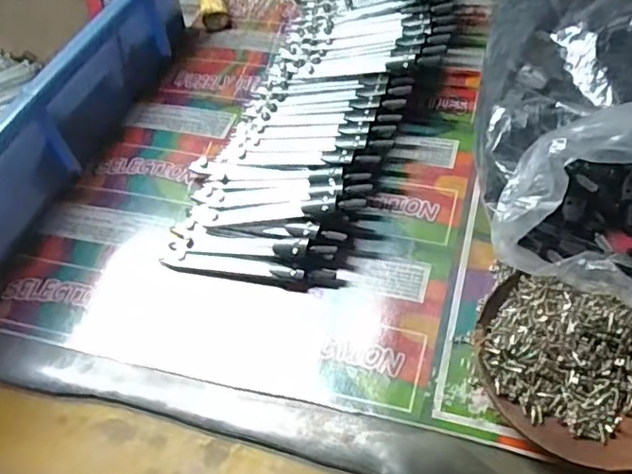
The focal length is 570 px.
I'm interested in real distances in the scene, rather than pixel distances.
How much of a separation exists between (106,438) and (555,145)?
0.928ft

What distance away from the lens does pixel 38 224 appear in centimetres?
40.7

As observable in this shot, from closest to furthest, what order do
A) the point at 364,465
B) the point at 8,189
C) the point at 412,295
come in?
the point at 364,465 < the point at 412,295 < the point at 8,189

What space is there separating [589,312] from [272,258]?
0.185m

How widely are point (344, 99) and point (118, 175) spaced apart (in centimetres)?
17.6

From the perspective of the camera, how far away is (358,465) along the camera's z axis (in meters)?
0.275

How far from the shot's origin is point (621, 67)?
0.363 metres

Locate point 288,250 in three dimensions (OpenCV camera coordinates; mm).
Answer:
(-16, 8, 348)

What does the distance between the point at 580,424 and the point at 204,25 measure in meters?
0.464

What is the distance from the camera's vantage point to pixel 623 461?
0.817 ft

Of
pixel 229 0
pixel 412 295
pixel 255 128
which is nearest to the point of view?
pixel 412 295

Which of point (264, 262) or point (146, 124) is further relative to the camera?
point (146, 124)

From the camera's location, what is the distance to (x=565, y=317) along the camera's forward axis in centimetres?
28.6

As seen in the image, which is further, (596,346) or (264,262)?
(264,262)

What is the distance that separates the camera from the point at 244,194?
0.382 m

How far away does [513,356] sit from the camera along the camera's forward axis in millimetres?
284

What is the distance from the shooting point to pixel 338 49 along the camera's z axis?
450 mm

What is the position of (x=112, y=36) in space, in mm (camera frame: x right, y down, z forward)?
(-150, -149, 432)

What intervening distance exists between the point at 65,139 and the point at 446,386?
0.302 meters

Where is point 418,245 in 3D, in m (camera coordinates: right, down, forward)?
(0.065, 0.006, 0.358)

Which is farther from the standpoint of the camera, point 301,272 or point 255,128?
point 255,128

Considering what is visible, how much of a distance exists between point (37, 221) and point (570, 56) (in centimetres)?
38.5

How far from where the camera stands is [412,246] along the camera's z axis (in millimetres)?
358
